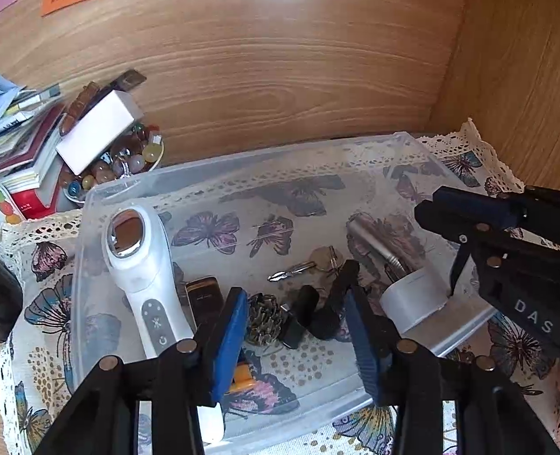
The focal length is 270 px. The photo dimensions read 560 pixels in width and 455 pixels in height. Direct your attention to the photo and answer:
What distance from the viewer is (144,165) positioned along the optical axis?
0.216 metres

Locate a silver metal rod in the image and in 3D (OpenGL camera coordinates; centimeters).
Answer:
[375, 241], at (7.9, -1.2, -21.8)

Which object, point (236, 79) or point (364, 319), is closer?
point (364, 319)

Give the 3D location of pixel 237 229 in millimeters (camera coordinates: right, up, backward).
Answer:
(-36, -1, -225)

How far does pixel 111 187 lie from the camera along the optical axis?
0.489 feet

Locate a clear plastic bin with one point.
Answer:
(252, 160)

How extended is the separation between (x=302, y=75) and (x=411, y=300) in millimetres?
262

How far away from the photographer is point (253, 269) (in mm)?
202

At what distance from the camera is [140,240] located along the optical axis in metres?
0.140

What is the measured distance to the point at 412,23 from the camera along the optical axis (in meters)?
0.249

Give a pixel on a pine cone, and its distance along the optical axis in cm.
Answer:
[262, 322], 16.1 cm

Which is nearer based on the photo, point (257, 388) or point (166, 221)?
point (257, 388)

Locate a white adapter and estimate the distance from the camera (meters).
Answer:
(415,298), 0.147 meters

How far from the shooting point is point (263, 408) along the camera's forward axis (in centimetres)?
13.6

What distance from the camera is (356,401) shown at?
89 mm

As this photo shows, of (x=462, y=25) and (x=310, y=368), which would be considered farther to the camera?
(x=462, y=25)

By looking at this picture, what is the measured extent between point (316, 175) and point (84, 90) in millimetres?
242

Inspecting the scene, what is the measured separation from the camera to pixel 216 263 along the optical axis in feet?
0.665

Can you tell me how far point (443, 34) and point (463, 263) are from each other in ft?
1.125

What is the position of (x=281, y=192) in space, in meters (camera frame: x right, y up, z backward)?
(0.001, 0.033, -0.257)

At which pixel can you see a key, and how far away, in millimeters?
(297, 267), 203 millimeters

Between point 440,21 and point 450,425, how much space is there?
454mm
